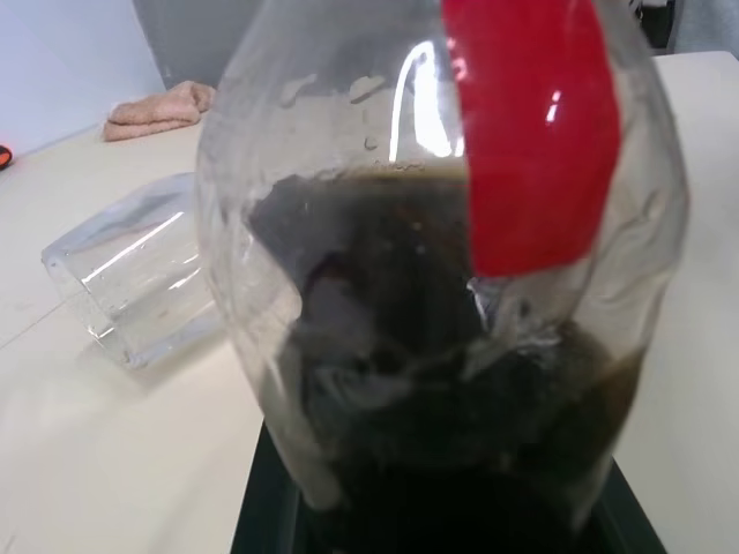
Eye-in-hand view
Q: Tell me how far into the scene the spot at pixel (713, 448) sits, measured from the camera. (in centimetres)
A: 13.6
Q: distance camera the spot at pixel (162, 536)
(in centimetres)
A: 14.1
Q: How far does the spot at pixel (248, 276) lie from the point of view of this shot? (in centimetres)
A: 12.4
